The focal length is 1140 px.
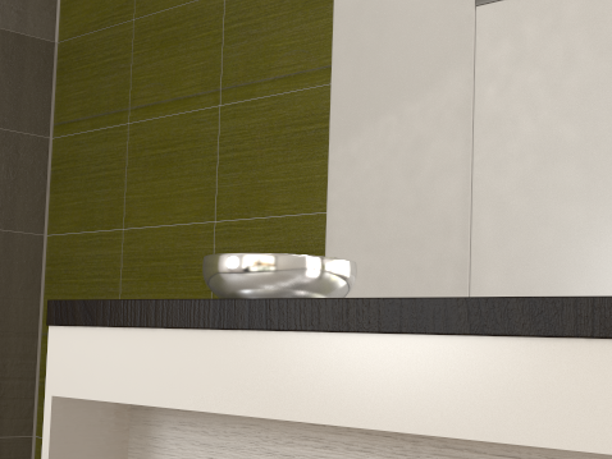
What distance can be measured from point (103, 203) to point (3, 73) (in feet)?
2.33

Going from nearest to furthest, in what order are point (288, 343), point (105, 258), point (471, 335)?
point (471, 335)
point (288, 343)
point (105, 258)

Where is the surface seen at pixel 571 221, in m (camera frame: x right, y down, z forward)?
(0.68, -0.02, 3.04)

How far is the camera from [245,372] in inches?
74.2

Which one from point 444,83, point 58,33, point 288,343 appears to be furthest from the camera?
point 58,33

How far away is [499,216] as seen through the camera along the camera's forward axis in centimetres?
319

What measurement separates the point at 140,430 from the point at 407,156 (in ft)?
4.58

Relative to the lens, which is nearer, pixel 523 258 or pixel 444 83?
pixel 523 258

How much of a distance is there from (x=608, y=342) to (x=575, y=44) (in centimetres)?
179

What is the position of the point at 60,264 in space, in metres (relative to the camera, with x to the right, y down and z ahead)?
(-1.01, 0.14, 4.59)

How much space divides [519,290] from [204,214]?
131 centimetres

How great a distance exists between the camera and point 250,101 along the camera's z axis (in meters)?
3.91

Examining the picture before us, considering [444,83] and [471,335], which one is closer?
[471,335]

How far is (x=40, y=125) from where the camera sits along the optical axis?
184 inches

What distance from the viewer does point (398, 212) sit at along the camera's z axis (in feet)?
11.2

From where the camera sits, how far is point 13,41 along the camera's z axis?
4.61m

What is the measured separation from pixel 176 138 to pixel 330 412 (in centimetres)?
255

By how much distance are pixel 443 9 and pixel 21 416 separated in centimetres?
239

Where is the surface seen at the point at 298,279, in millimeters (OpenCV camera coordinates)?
(-14, 95, 2176)

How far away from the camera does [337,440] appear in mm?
2002

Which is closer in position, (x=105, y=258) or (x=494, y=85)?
(x=494, y=85)

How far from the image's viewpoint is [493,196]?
321 cm

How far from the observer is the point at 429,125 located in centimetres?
339
